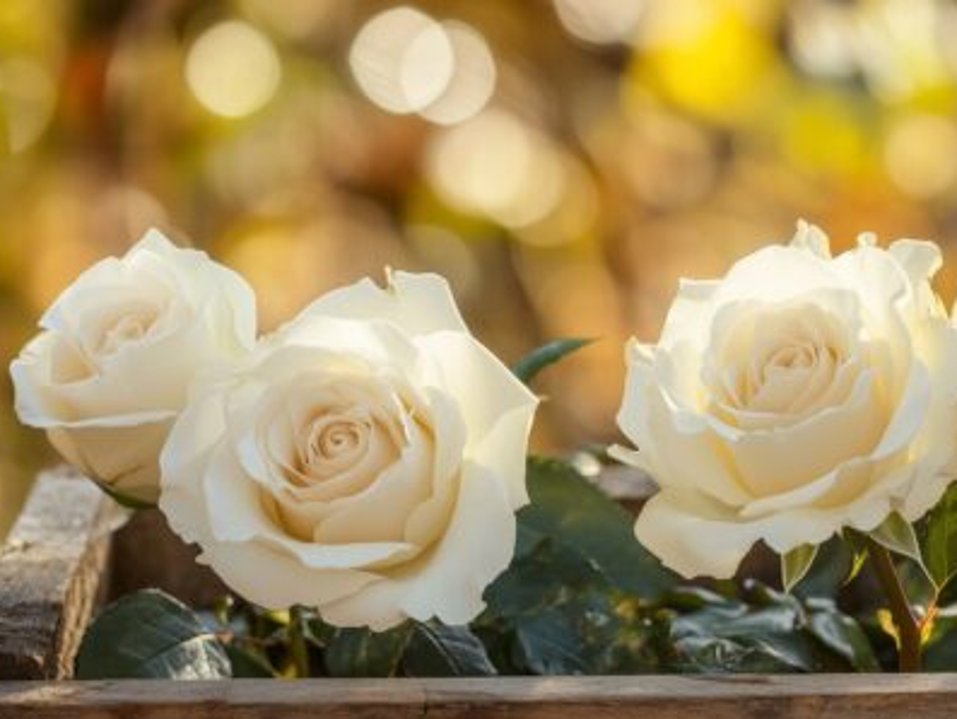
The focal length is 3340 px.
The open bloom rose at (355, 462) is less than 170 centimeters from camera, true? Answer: yep
